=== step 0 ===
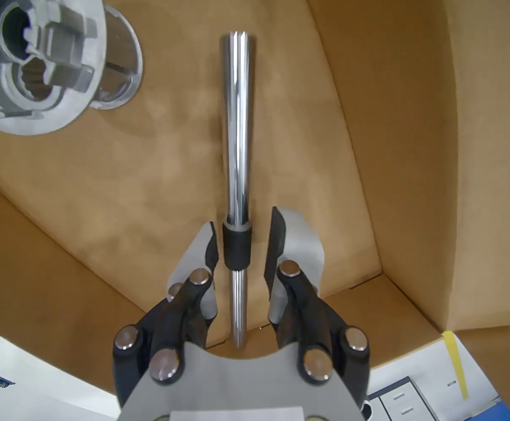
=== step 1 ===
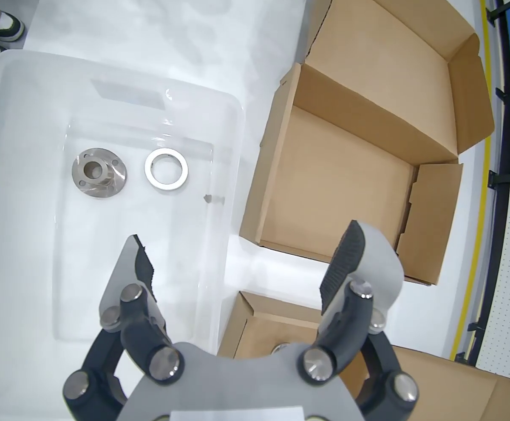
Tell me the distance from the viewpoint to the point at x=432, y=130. 30.3 cm
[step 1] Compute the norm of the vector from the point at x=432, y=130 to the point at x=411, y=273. 23.1 cm
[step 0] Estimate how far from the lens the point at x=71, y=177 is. 11.3 cm
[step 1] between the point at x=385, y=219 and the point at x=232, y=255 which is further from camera the point at x=385, y=219
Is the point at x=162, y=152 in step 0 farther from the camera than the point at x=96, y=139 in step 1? no
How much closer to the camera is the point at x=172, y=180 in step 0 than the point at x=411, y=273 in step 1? 20.4 cm
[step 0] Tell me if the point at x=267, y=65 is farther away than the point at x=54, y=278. no
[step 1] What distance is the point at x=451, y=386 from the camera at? 24.7 cm
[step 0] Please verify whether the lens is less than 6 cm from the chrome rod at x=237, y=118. no
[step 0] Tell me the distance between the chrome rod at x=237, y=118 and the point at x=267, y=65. 3.7 cm
